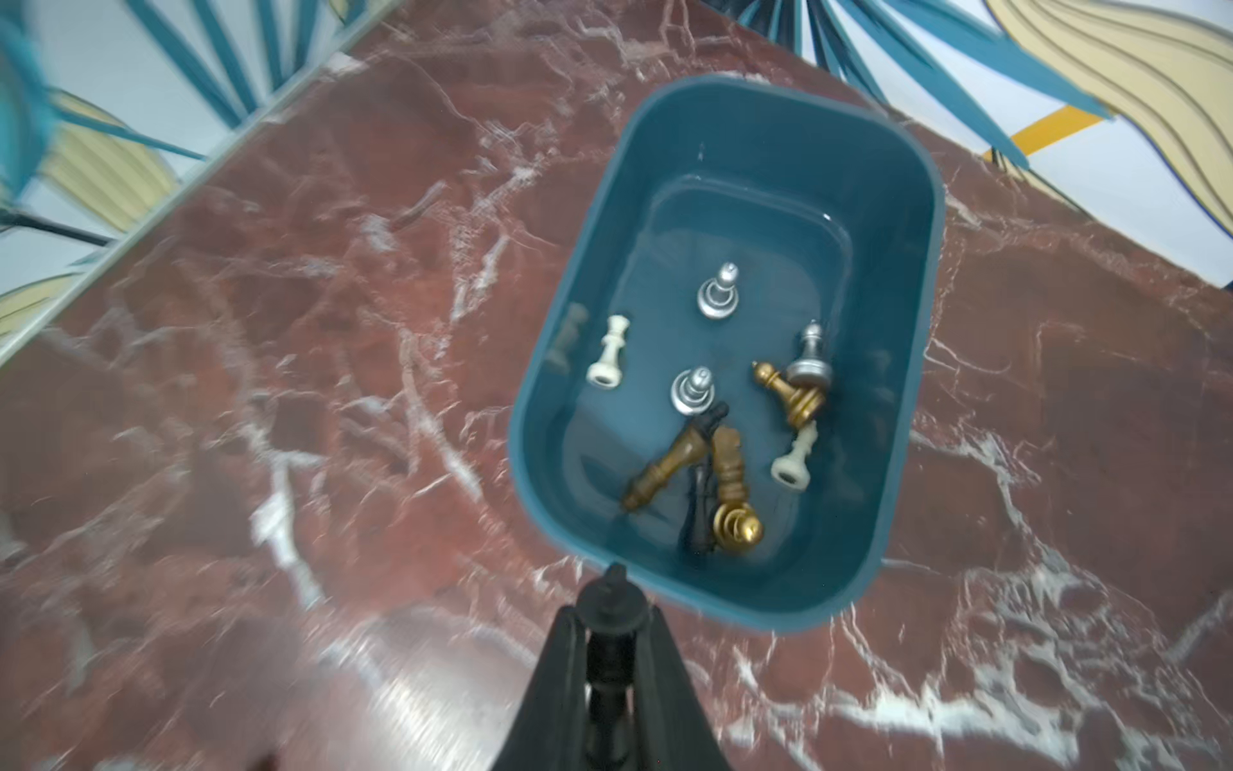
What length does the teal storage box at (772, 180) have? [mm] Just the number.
247

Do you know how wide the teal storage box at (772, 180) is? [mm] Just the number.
167

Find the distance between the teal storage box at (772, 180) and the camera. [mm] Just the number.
278

